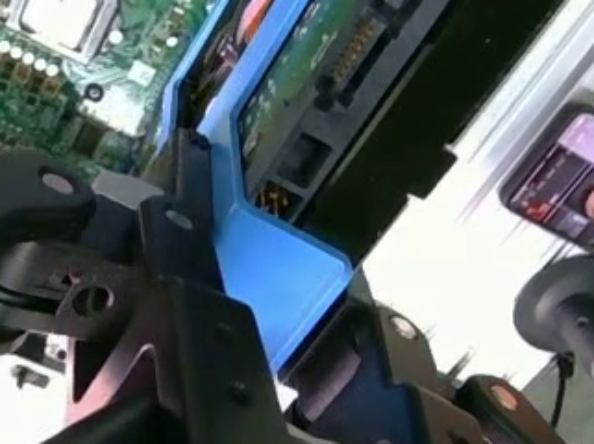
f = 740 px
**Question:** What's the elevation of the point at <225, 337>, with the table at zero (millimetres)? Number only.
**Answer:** 365

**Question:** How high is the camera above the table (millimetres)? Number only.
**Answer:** 438

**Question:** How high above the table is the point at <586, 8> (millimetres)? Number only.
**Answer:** 0

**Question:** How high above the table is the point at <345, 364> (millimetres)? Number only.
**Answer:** 339

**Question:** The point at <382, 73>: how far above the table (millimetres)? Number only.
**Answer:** 317

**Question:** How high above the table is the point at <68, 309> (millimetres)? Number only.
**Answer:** 348

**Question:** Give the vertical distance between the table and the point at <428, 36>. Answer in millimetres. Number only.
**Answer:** 319

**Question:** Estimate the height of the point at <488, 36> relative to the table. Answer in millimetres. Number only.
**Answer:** 320

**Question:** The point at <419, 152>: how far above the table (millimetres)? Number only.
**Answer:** 320

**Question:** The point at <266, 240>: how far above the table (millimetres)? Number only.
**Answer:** 327

